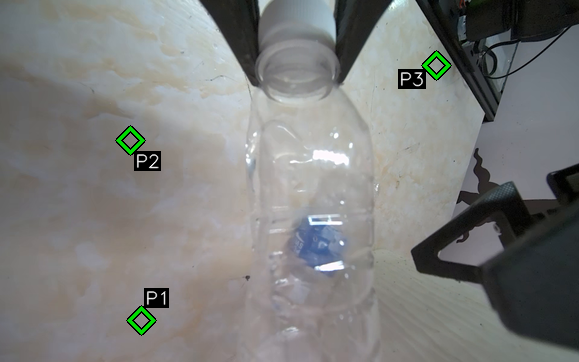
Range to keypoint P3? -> About 36.3 cm.
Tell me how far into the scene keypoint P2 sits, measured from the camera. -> About 15.9 cm.
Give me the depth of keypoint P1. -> About 18.8 cm.
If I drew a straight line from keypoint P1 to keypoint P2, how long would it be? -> About 15.3 cm.
